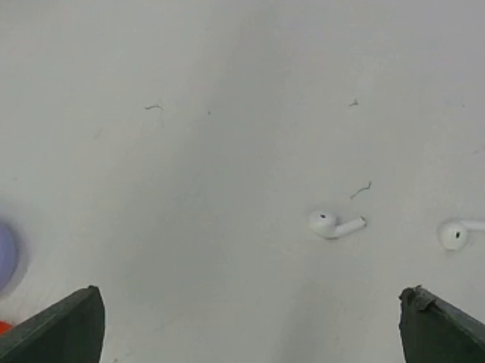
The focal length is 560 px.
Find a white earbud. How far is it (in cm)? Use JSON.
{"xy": [323, 223], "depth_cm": 31.7}
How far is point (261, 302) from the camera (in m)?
0.311
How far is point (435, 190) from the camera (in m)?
0.338
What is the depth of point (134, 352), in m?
0.298
